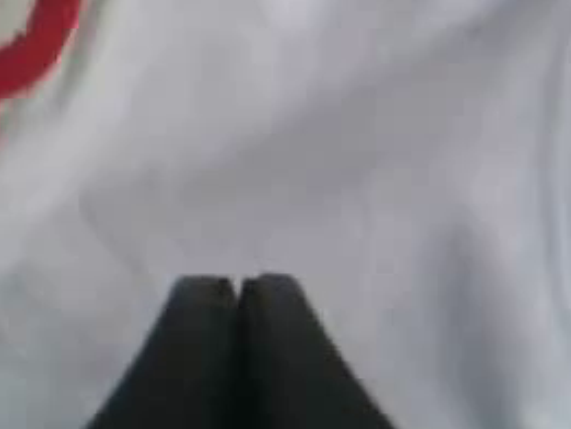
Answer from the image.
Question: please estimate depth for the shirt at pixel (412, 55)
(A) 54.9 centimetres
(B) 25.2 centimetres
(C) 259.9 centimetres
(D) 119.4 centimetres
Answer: B

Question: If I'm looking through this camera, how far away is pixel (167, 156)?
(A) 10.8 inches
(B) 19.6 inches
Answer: A

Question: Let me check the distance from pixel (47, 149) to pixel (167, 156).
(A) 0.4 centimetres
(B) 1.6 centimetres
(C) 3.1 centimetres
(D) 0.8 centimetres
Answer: C

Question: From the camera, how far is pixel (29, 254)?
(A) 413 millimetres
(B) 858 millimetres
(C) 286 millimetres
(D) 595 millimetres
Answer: C

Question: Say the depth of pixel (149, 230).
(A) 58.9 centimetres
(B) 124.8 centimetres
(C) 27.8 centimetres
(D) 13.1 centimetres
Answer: C

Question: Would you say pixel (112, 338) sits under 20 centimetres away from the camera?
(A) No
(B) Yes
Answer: A

